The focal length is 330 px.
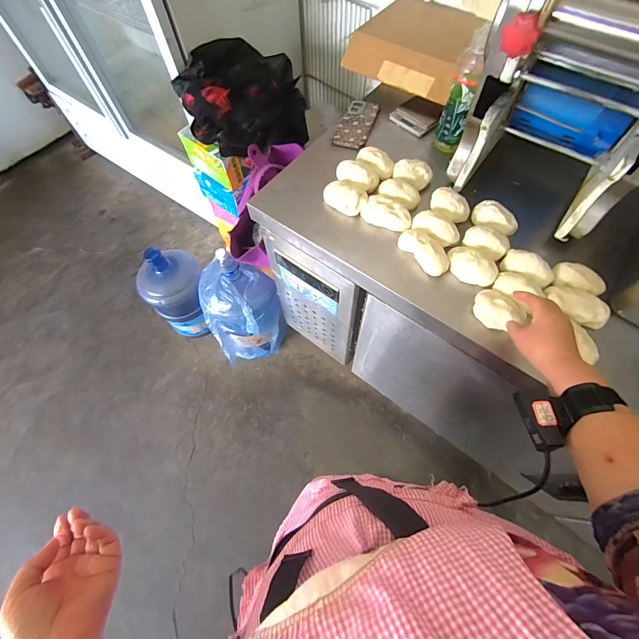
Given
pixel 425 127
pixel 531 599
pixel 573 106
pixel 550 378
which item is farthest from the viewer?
pixel 425 127

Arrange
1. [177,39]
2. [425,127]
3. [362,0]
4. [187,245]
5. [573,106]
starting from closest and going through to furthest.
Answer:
[573,106] → [425,127] → [177,39] → [362,0] → [187,245]

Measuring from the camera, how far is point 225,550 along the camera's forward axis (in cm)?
113.9

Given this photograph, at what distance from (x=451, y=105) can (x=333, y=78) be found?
747 mm

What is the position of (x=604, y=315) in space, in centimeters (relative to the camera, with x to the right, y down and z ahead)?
(47.9, -0.6, 56.1)

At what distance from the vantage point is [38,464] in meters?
1.305

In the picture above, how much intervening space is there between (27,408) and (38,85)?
5.311ft

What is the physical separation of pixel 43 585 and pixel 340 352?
36.08 inches

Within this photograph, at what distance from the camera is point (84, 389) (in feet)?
4.485

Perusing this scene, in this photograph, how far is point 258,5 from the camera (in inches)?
44.36

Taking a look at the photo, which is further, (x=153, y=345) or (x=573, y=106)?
(x=153, y=345)

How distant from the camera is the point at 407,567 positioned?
21.2 cm

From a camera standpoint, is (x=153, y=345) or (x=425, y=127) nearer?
(x=425, y=127)

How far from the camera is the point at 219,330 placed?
3.991ft

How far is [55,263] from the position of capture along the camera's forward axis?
1695 mm

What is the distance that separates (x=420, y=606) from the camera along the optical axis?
18.9 centimetres

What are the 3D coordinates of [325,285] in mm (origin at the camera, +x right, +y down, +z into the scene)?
(14, -82, 804)

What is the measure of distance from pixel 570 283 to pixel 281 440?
1056 millimetres

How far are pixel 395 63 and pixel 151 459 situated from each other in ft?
4.907

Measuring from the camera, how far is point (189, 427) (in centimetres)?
130.5

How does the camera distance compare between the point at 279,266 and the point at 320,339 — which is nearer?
the point at 279,266

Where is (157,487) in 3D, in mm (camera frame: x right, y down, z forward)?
(-594, 618, 1225)

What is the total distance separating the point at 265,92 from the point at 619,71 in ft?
2.714
